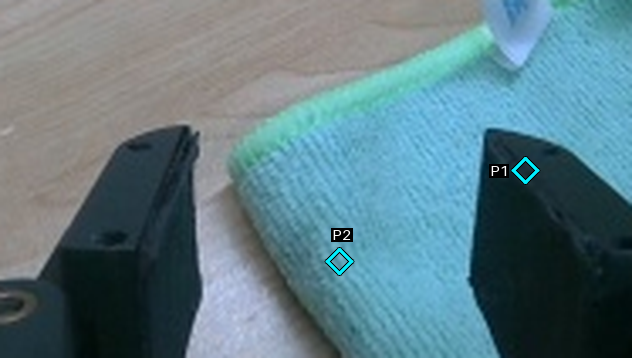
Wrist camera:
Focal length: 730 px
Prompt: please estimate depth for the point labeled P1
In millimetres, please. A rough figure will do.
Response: around 92mm

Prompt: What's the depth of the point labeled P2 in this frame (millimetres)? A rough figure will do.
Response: around 136mm

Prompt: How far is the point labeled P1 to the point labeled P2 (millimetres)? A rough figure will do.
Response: around 51mm

